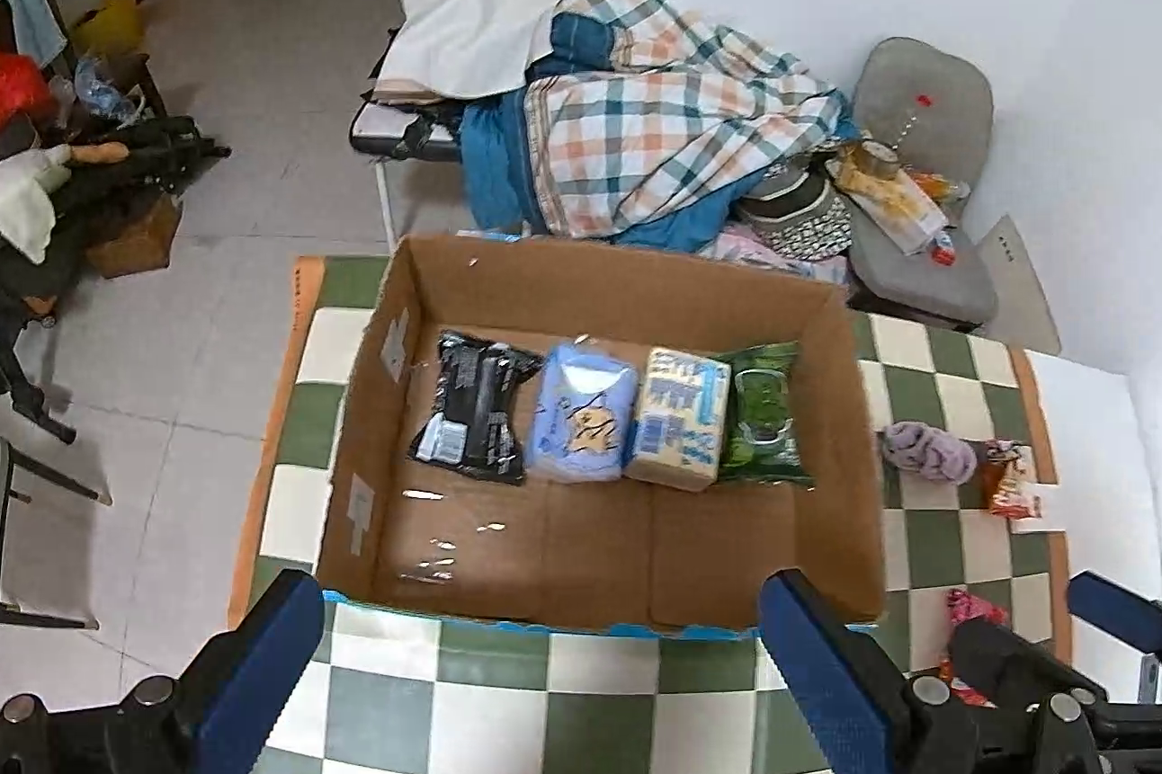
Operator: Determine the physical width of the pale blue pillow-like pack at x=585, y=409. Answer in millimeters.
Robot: 70 millimeters.
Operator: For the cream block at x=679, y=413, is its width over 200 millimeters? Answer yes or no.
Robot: No.
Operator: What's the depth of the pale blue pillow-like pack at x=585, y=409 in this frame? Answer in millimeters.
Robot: 403 millimeters.
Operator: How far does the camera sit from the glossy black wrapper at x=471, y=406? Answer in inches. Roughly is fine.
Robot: 16 inches.
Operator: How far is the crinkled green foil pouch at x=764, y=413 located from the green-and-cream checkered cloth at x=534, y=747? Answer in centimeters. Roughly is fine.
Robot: 29 centimeters.
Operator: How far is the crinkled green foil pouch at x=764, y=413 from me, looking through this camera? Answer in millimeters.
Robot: 379 millimeters.
